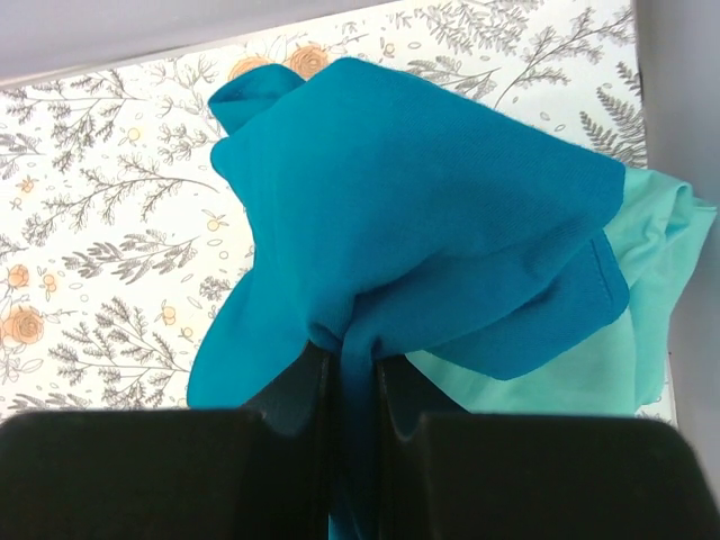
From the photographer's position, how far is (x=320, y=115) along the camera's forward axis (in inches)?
5.38

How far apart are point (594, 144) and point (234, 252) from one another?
0.829 feet

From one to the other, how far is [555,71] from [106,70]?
0.315 meters

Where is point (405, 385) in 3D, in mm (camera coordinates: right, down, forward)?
(9, 23, 91)

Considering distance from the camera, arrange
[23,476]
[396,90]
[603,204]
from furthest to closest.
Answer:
[396,90]
[603,204]
[23,476]

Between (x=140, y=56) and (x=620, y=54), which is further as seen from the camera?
(x=140, y=56)

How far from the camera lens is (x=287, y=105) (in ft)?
0.481

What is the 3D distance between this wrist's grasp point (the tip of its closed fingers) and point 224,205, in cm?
20.4

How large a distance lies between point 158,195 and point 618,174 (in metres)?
0.303

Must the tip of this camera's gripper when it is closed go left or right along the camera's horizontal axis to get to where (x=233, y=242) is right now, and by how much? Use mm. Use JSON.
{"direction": "left", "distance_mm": 90}

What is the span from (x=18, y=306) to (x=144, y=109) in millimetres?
182

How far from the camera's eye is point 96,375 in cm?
33.6

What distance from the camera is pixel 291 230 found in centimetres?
13.9

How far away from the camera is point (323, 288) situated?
12.6cm

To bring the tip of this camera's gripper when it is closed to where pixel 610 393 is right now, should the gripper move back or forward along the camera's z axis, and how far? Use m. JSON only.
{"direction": "forward", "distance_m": 0.078}

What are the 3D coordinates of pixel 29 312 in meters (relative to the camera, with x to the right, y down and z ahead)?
(-0.256, 0.029, 0.338)

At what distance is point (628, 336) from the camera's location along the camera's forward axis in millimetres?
227

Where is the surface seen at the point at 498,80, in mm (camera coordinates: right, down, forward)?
(91, -128, 288)

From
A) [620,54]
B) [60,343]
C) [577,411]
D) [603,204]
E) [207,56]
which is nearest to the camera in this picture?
[603,204]

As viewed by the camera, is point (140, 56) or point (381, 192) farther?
point (140, 56)

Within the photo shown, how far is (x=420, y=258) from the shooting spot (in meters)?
0.119

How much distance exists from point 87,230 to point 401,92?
29.8 centimetres

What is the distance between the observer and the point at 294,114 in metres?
0.143

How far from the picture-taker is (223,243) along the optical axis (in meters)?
0.317

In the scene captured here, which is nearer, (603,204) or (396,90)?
(603,204)

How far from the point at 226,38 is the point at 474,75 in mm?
173

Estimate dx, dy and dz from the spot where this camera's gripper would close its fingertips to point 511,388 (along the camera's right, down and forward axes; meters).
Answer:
(0.083, 0.043, 0.090)
